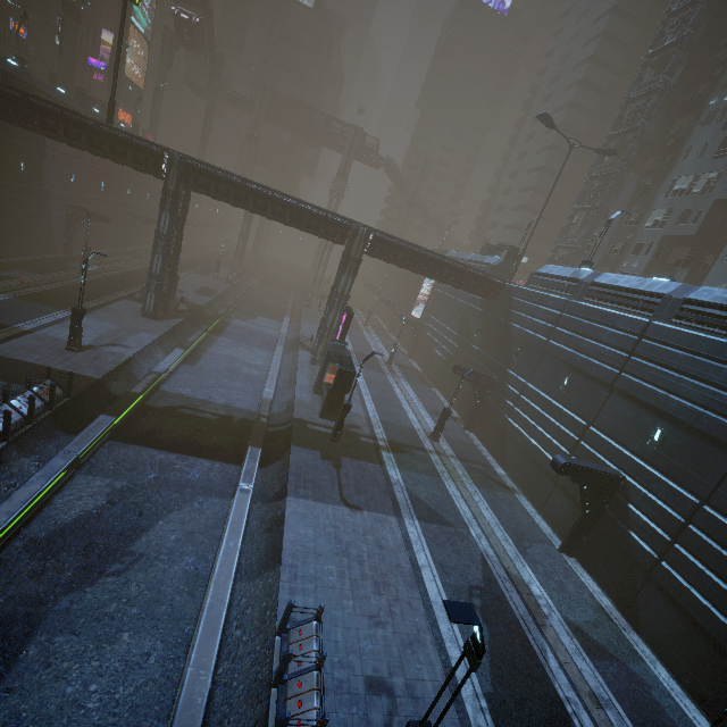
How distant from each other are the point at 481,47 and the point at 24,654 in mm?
104609

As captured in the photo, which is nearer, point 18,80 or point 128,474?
point 128,474

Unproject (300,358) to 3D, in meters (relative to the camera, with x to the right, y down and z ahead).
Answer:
(-5.52, -0.45, 31.84)

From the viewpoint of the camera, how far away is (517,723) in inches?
394

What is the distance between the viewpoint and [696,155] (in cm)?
3306

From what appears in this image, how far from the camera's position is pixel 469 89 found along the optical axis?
7850 centimetres

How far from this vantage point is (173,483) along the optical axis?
49.8 feet

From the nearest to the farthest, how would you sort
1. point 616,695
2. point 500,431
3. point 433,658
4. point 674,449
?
point 433,658 → point 616,695 → point 674,449 → point 500,431

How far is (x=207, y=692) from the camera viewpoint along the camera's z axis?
8.60 meters

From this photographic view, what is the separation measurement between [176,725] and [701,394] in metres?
20.3

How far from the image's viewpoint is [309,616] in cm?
1077

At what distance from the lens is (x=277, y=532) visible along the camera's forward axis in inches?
539

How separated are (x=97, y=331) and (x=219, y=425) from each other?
1103 centimetres

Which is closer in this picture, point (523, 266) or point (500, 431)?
point (500, 431)

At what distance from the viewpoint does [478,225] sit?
238 feet

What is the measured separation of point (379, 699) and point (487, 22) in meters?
106

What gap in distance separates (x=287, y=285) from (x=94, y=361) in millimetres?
56367

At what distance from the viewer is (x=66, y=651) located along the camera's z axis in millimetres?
8992

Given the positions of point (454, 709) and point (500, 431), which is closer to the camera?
point (454, 709)

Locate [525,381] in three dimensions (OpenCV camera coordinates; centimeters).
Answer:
(1122, 122, 2520)

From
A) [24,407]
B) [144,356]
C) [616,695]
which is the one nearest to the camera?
[616,695]

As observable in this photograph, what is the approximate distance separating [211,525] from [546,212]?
6462 cm

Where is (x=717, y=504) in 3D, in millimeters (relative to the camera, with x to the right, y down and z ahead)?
(13187, 5271, 13547)
